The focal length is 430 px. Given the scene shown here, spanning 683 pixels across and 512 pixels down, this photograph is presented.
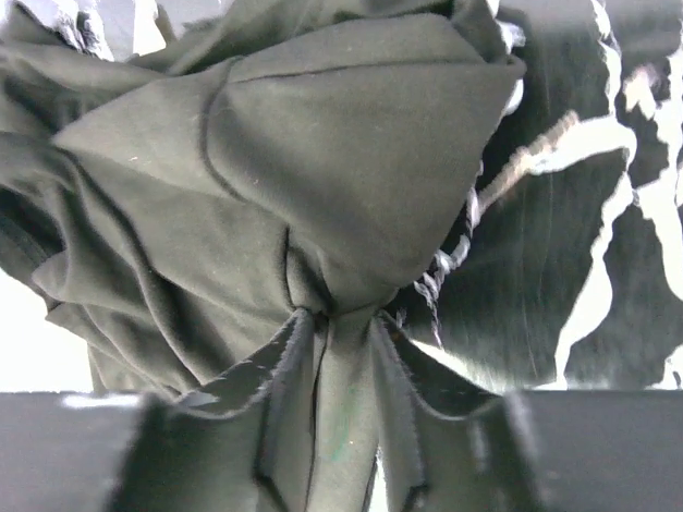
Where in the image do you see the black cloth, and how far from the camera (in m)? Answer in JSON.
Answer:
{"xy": [296, 160], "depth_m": 0.138}

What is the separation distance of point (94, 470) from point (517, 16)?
0.397 ft

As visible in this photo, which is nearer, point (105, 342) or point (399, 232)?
point (399, 232)

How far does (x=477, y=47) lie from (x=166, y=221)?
0.137 m

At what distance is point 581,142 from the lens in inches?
4.10

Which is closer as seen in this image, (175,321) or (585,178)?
(585,178)

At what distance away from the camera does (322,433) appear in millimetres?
175

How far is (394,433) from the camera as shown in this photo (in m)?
0.080

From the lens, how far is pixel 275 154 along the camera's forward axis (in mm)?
141

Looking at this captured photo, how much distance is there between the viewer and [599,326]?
113 mm

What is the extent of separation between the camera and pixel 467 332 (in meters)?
0.135

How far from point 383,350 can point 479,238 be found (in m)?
0.046

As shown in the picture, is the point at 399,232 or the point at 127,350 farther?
the point at 127,350

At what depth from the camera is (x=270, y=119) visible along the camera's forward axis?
0.455 feet

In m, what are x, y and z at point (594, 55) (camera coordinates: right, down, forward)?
(0.059, -0.047, 0.098)

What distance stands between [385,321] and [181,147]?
0.323 feet

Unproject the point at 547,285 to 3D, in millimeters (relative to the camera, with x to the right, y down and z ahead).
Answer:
(57, 8, 118)

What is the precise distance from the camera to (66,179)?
0.201 metres
